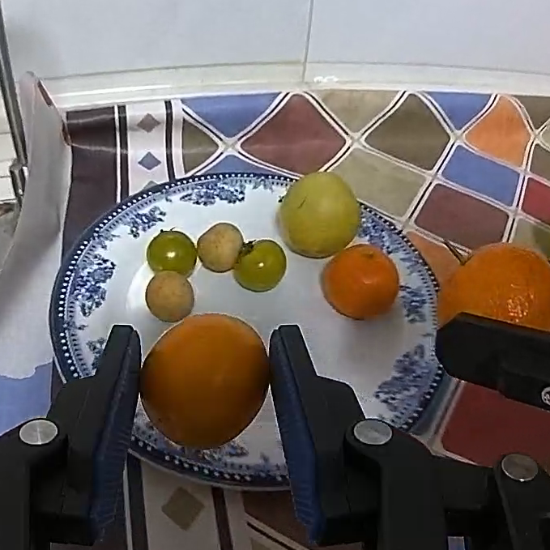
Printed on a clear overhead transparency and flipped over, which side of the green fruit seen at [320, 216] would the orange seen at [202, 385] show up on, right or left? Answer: right
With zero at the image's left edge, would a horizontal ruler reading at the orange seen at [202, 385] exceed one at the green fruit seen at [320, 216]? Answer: no
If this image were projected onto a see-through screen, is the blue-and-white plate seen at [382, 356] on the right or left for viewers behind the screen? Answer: left
